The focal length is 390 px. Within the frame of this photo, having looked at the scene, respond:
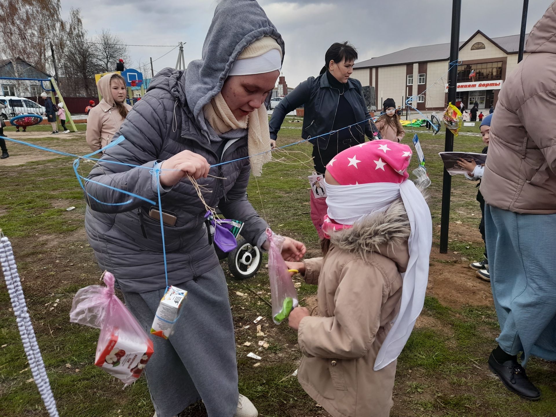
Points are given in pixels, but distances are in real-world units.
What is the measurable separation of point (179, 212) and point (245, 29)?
2.59 ft

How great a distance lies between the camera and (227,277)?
4.04 metres

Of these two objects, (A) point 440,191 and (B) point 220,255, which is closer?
(B) point 220,255

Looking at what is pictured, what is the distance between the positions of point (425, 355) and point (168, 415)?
1815 mm

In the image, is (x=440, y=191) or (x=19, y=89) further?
(x=19, y=89)

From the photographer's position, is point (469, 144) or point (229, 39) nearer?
point (229, 39)

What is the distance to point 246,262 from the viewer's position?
13.1 ft

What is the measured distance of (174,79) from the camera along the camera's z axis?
170 cm

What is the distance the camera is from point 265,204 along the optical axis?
680 cm

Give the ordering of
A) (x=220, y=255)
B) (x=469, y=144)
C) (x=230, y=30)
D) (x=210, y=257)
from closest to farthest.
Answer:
(x=230, y=30)
(x=210, y=257)
(x=220, y=255)
(x=469, y=144)

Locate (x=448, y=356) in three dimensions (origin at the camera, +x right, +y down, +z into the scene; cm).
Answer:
(122, 106, 277)

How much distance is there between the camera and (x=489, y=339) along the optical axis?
2.97 metres

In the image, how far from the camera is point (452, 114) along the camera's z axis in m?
3.83

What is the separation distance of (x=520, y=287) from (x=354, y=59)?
2.85m

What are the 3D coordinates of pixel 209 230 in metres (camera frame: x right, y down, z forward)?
(-0.36, 0.12, 2.04)

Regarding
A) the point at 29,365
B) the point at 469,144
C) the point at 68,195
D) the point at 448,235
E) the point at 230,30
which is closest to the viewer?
the point at 230,30

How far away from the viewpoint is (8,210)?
6.45 m

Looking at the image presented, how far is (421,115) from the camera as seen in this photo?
174 inches

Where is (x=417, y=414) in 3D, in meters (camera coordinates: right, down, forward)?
(0.82, 1.21, 2.28)

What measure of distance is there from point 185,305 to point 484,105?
1507 inches

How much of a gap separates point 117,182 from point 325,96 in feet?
10.4

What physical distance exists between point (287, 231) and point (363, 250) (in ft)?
12.7

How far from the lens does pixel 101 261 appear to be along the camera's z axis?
1.75m
